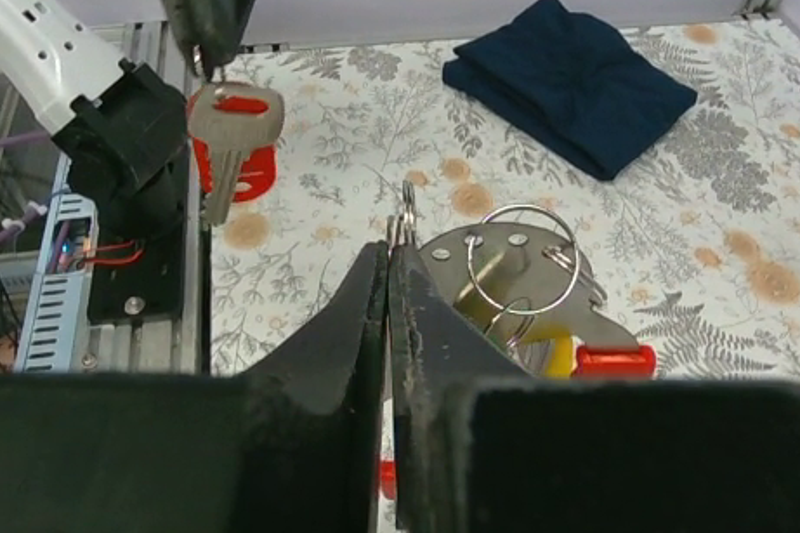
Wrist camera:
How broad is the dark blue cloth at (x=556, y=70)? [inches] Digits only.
8.1

